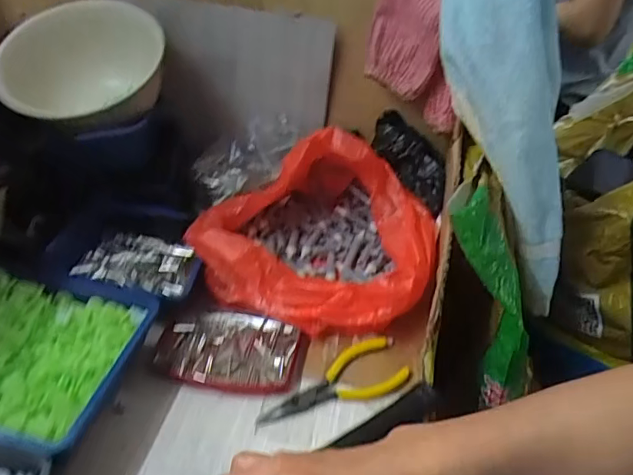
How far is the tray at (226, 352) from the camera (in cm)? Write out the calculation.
Edges: (160, 335), (297, 364)
True span: about 12.2 cm
Apparent span = sqrt((297 - 160)^2 + (364 - 335)^2) = 140 px
Focal length: about 510 px
Depth = focal length * true span / apparent span = 510 * 12.2 / 140 = 44.4 cm
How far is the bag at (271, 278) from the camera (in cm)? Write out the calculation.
Edges: (218, 299), (392, 169)
True span: about 22.0 cm
Apparent span = sqrt((392 - 218)^2 + (299 - 169)^2) = 217 px
Depth = focal length * true span / apparent span = 510 * 22.0 / 217 = 51.7 cm
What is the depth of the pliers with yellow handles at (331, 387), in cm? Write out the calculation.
Edges: (255, 421), (410, 369)
True span: about 13.4 cm
Apparent span = sqrt((410 - 255)^2 + (421 - 369)^2) = 163 px
Depth = focal length * true span / apparent span = 510 * 13.4 / 163 = 41.9 cm
